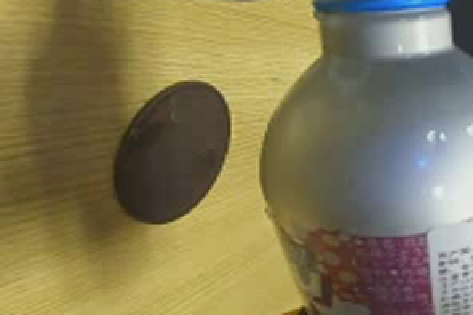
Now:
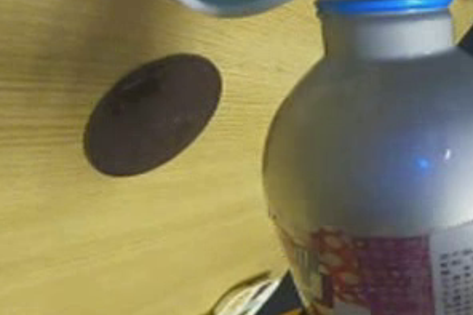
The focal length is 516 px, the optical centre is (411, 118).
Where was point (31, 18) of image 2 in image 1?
[23, 76]
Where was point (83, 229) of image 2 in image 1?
[142, 290]
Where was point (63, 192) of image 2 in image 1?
[117, 252]
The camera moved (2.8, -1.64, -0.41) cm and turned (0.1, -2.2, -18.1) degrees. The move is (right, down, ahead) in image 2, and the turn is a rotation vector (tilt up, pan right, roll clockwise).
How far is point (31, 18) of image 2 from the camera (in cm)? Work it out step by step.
Same point in image 1: (23, 76)
Lens distortion: too large to triangulate
Estimated depth ≈ 17.6 cm
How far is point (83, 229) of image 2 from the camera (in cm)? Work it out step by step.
Same point in image 1: (142, 290)
Lens distortion: too large to triangulate
Estimated depth ≈ 27.1 cm
